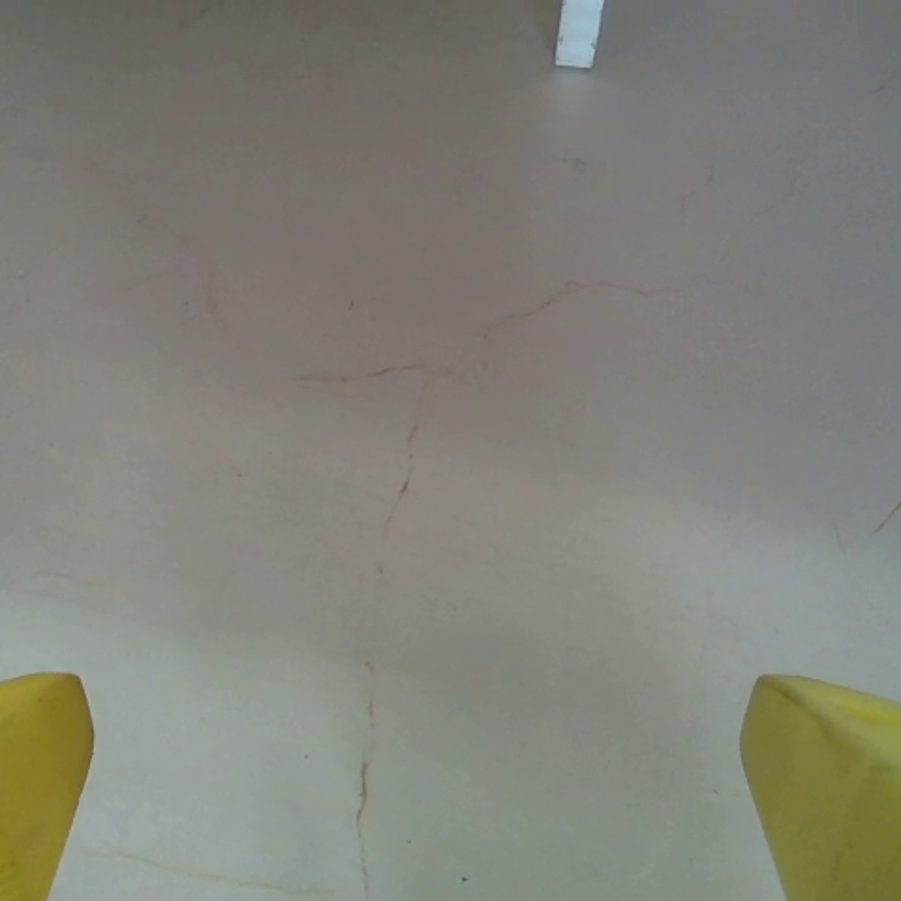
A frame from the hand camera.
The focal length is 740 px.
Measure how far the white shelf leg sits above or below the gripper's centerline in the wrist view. 3.2 inches up
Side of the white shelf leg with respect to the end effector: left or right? right
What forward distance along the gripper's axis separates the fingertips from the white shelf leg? 7.4 inches
